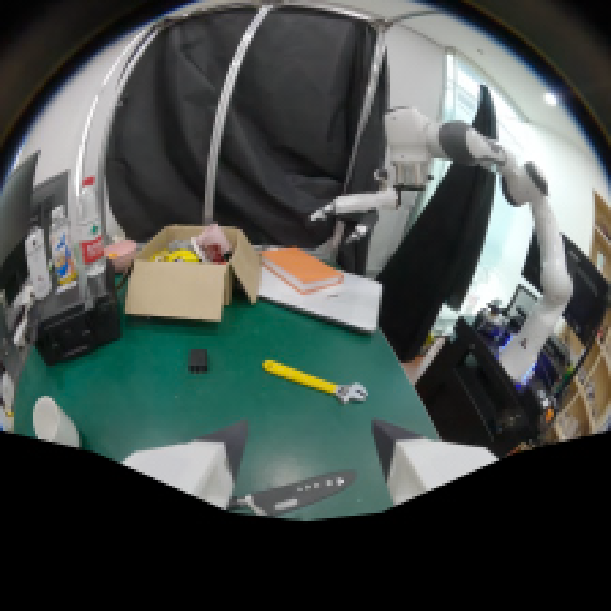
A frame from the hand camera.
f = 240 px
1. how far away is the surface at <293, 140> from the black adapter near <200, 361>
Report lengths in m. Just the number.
0.778
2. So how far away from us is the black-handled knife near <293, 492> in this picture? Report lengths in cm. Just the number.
25.1
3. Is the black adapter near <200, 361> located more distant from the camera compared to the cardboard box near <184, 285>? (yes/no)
no
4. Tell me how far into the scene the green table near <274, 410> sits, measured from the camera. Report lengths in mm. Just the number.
367
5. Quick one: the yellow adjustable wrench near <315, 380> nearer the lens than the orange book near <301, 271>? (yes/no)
yes
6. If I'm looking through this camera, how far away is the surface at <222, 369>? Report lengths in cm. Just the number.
41.5
